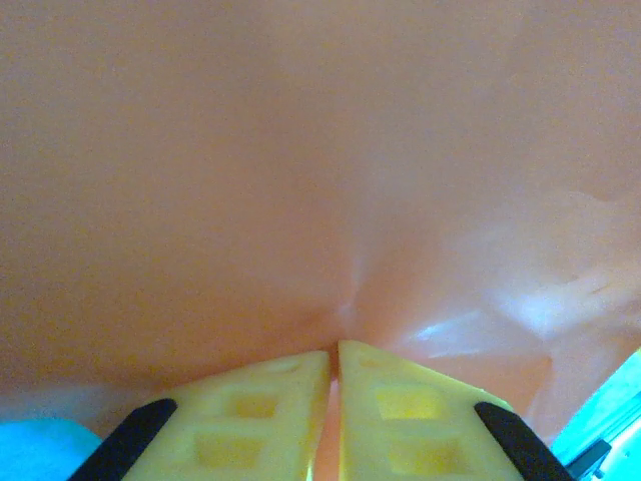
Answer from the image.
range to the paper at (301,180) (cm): 6
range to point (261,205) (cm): 6
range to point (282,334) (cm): 8
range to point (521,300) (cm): 12
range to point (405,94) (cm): 7
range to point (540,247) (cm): 11
